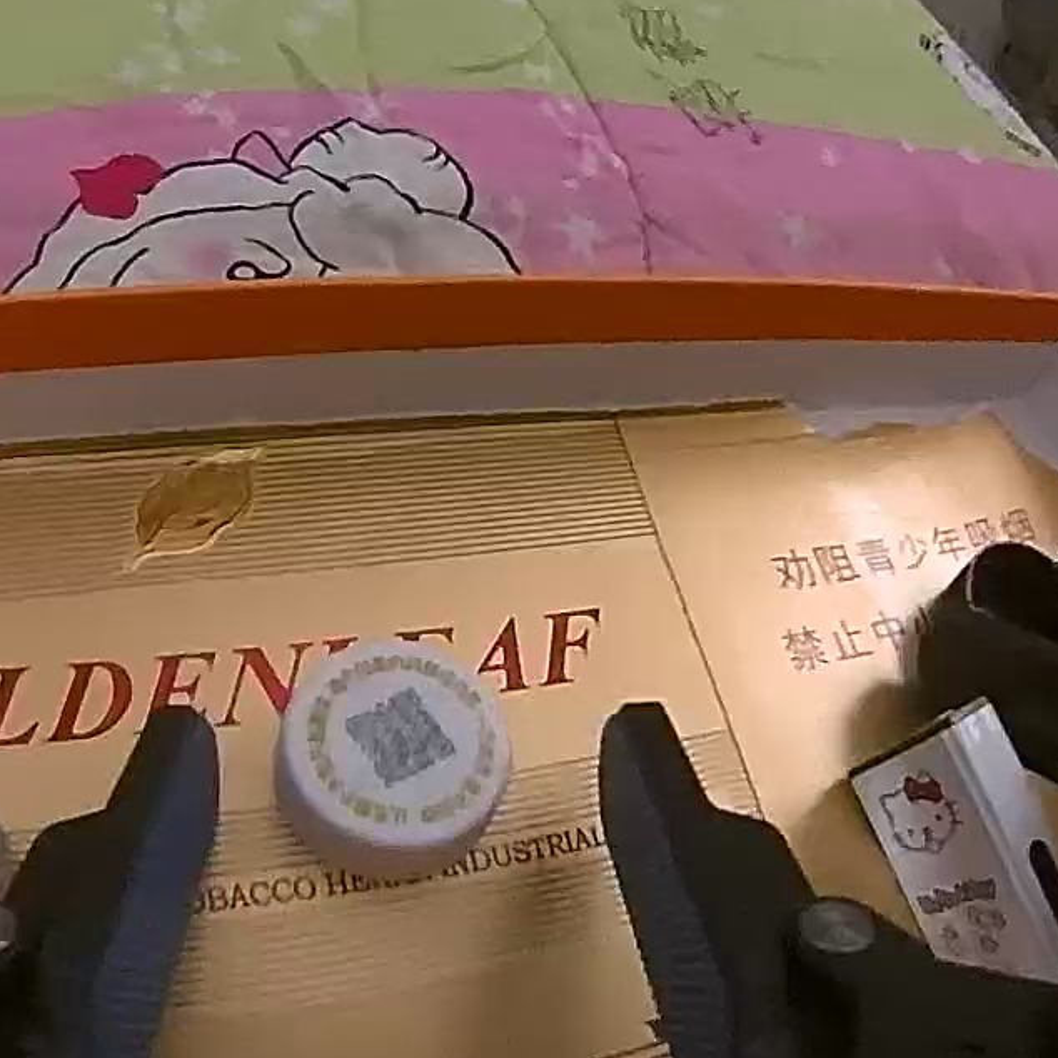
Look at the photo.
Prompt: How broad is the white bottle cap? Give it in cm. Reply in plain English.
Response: Looks like 2.9 cm.

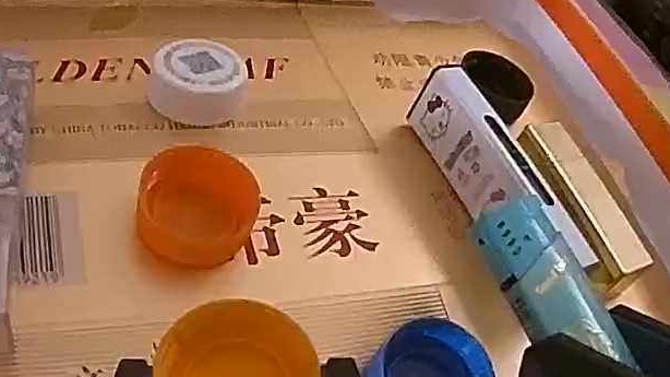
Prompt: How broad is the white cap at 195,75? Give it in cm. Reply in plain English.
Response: Looks like 2.8 cm.

